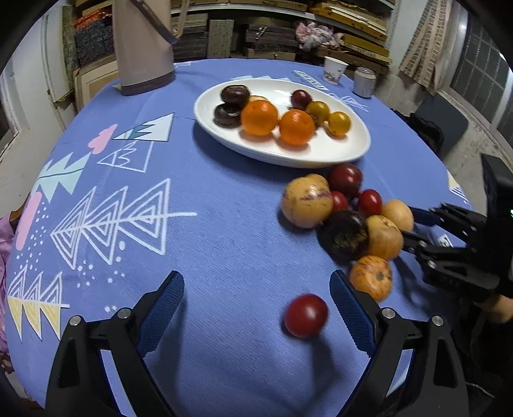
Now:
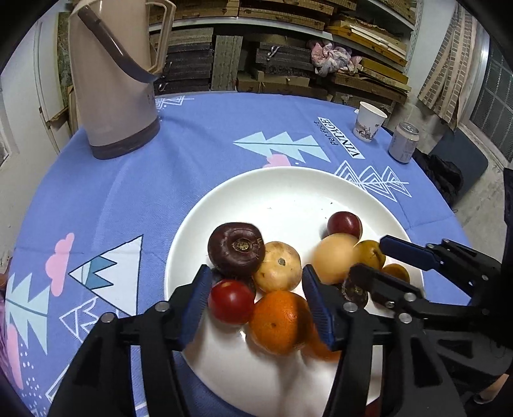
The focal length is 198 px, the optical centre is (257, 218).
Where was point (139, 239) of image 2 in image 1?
[172, 114]
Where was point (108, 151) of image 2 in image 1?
[140, 88]
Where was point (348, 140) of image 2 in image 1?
[317, 82]
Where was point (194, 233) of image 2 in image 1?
[211, 97]
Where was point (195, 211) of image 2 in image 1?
[212, 89]
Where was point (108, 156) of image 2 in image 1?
[137, 92]
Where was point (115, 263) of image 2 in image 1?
[154, 124]
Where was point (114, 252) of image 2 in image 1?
[152, 121]
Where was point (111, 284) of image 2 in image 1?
[149, 132]
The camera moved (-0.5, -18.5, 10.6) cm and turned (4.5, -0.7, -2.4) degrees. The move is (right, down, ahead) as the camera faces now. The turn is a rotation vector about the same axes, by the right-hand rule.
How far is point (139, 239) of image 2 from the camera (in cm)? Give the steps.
In image 1: (172, 114)
Lens distortion: too large to triangulate
Depth by eye ≈ 19.0 cm
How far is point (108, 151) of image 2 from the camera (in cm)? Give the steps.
In image 1: (140, 88)
Lens distortion: too large to triangulate
Depth by eye ≈ 26.4 cm
